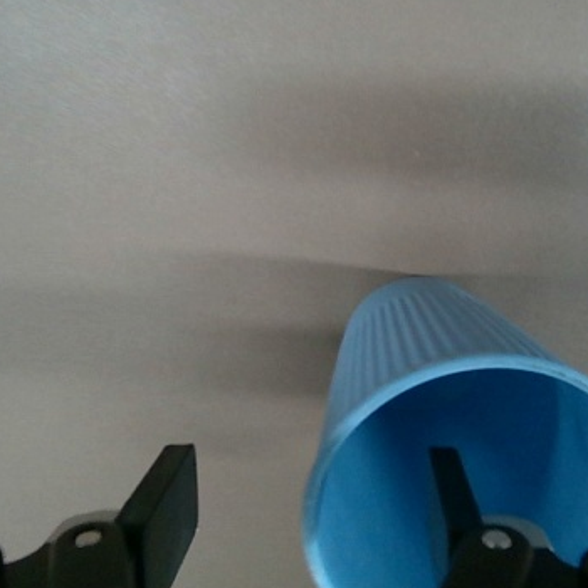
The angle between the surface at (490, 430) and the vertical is 12 deg.
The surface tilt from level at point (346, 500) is 85 deg.
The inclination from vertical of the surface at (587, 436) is 3 deg.
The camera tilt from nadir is 17 deg.
